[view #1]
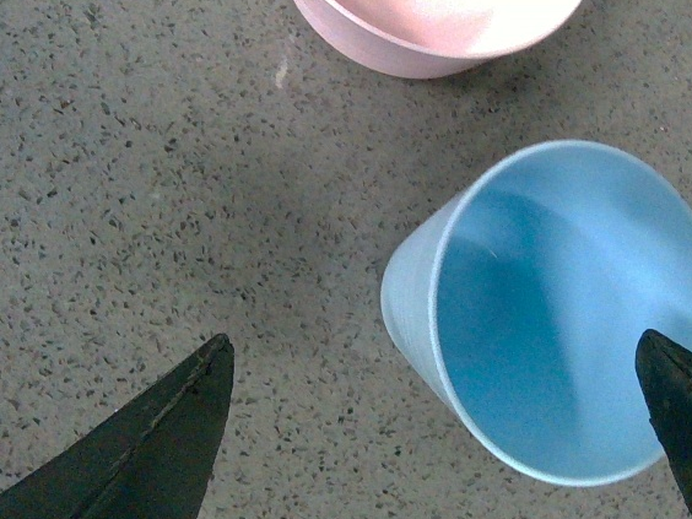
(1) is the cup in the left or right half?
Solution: right
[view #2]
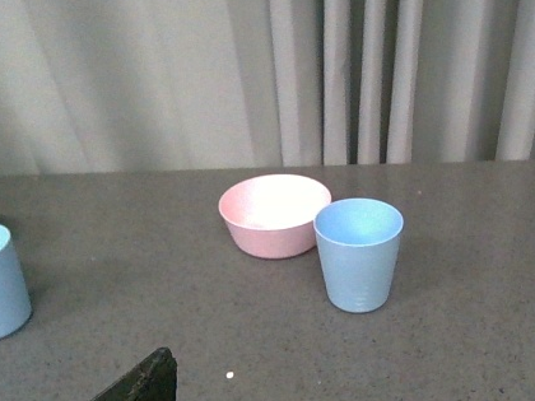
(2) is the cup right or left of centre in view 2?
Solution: right
